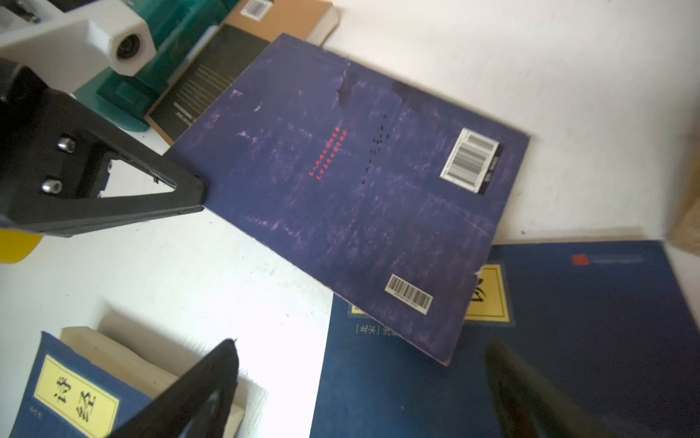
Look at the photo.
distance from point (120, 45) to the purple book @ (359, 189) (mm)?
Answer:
170
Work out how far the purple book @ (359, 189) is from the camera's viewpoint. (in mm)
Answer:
161
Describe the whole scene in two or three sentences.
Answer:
A black and white robot gripper is at the left, touching the edge of a worn purple book that lies partly over a large dark blue one. Another blue book with a yellow label is at the lower left, and a brown and black one is at the top near a teal object. Dark, blurry shapes show at the bottom edge of the view.
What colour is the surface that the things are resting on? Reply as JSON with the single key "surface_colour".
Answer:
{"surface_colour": "white"}
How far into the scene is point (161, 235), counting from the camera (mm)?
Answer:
247
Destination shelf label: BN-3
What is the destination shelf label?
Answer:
The destination shelf label is BN-3.
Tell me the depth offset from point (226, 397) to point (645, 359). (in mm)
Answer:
22
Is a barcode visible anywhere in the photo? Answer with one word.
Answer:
Yes
